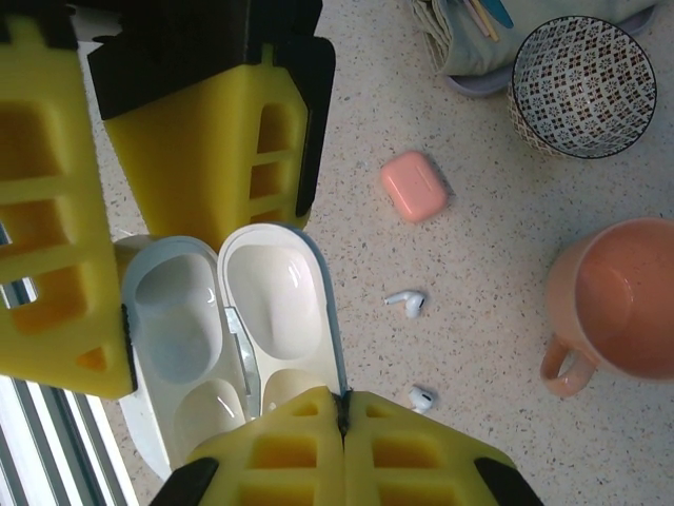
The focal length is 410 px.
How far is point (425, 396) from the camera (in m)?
0.34
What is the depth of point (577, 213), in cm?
37.2
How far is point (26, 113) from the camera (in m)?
0.05
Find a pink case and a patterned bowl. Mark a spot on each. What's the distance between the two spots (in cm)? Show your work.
Pink case: pixel (411, 181), depth ≈ 34.9 cm
Patterned bowl: pixel (581, 92), depth ≈ 36.7 cm
Difference in the image plane ≈ 17.9 cm
Depth difference = 36.7 − 34.9 = 1.8 cm
Straight-line distance = √(difference in the image plane² + depth difference²) = √(17.9² + 1.8²) = 18.0 cm
